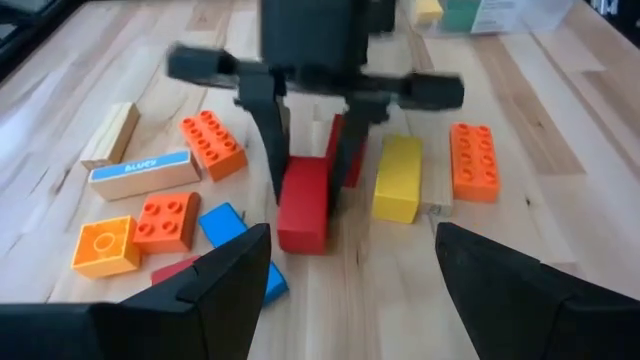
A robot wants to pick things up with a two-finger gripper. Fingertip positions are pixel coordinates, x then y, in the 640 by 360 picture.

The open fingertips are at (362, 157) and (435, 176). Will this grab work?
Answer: No

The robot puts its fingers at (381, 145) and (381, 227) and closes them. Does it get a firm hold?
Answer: Yes

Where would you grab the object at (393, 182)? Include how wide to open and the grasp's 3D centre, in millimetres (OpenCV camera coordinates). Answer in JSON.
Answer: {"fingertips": [[367, 147], [416, 234]], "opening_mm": 86, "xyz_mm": [50, 3, 246]}

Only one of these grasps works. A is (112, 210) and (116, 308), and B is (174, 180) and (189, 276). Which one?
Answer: A

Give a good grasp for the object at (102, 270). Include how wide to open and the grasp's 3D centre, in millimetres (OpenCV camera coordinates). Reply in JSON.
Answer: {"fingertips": [[141, 202], [157, 275]], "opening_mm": 67, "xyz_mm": [-124, 38, 229]}

